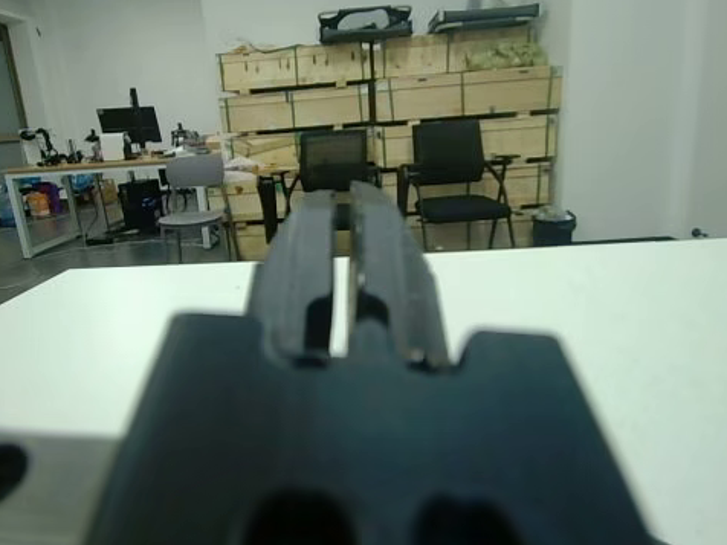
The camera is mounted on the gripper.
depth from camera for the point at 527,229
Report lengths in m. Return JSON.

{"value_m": 2.56}

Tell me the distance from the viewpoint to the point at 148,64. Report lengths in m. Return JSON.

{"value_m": 3.79}

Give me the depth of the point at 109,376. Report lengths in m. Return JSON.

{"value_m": 0.37}

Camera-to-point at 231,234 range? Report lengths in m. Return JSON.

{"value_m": 2.41}

